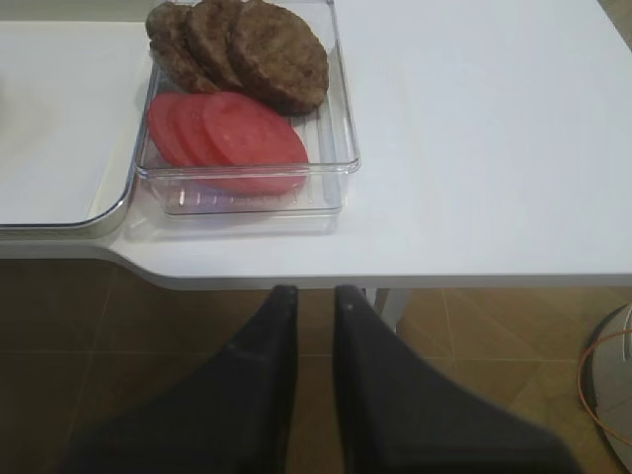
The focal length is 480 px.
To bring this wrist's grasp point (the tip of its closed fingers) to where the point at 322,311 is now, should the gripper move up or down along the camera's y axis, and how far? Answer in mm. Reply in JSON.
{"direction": "down", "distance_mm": 185}

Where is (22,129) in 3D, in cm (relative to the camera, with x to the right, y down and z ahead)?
(-21.7, -6.7, 35.5)

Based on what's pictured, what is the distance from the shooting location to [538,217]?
33.4 cm

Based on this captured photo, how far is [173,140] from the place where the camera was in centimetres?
29.2

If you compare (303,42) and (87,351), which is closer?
(303,42)

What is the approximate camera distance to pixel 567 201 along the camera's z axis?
0.344 m

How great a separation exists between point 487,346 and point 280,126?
903 millimetres

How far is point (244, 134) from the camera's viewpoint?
1.050 feet

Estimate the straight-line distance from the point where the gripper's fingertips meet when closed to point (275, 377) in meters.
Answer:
0.048

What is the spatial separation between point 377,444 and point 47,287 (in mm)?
1272

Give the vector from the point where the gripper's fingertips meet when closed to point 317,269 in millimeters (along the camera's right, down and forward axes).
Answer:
(0, 4, 179)

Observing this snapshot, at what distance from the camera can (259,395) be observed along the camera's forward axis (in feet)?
0.222

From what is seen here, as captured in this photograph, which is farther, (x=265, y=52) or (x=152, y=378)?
(x=152, y=378)

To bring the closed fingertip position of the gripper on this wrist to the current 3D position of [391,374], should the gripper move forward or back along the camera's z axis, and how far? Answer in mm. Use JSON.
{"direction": "back", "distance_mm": 47}

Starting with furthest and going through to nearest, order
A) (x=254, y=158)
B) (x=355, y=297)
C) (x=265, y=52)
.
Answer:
(x=265, y=52)
(x=254, y=158)
(x=355, y=297)

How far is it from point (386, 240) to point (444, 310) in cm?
87.2

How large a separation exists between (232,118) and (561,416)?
98.8 centimetres

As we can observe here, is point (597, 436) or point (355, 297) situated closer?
point (355, 297)

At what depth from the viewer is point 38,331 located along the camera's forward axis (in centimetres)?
107.4

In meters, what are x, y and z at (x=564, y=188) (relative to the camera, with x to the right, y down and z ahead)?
(0.177, -0.024, 0.351)

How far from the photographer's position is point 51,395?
0.994 meters

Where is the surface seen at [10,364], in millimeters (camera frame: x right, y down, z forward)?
(-652, 302, 1027)

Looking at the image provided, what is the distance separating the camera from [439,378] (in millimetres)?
75

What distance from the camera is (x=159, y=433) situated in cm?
5.5

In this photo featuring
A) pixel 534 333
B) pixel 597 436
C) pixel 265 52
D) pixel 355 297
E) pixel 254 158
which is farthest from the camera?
pixel 534 333

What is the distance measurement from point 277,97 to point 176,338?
0.857 meters

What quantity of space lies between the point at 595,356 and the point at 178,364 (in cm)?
89.5
